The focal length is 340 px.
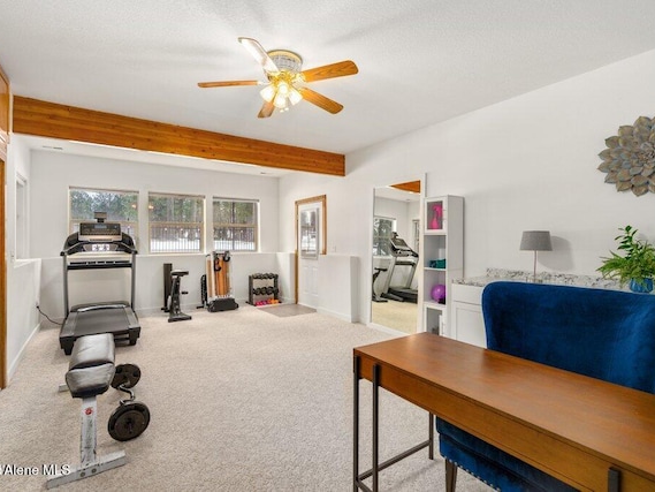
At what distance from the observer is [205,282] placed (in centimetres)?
662

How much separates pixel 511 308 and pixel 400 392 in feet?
2.64

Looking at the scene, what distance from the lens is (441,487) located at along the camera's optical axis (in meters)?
1.89

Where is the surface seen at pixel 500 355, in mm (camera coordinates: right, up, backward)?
(843, -536, -1684)

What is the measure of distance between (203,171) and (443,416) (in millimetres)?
6632

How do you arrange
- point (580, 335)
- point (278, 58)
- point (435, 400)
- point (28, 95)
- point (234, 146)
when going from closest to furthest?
1. point (435, 400)
2. point (580, 335)
3. point (278, 58)
4. point (28, 95)
5. point (234, 146)

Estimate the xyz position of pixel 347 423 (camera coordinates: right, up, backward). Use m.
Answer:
(0.14, -1.31, -2.50)

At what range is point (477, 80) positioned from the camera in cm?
316

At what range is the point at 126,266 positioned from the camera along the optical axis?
17.7 feet

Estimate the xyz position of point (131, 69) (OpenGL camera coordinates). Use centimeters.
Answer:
(-171, 153, -289)

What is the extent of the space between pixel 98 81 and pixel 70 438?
2.99 metres

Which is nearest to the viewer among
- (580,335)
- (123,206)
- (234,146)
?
(580,335)

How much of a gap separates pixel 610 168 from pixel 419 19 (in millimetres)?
2059

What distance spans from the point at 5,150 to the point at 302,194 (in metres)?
4.78

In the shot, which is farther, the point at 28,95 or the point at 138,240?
the point at 138,240

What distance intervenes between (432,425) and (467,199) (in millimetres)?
2688

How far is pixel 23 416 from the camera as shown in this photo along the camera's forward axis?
250cm

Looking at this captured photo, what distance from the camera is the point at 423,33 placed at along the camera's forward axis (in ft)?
8.06

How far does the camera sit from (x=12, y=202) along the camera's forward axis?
3.28m

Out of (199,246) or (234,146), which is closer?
(234,146)

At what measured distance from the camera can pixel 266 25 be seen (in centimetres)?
234

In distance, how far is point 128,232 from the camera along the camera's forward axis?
614 cm

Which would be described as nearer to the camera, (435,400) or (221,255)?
(435,400)
